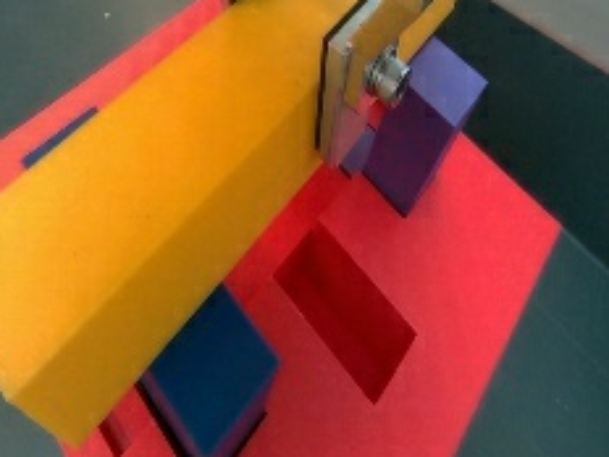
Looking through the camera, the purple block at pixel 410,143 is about 190 mm away.
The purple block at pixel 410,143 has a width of 28 mm.
